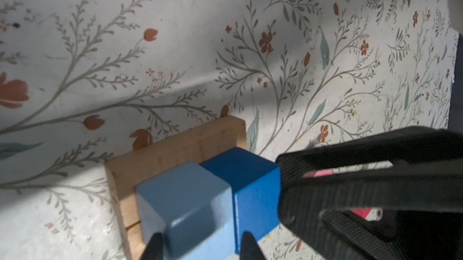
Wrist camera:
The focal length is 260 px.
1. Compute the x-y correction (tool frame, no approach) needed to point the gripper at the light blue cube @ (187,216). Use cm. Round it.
left by 0 centimetres, then up by 1 centimetre
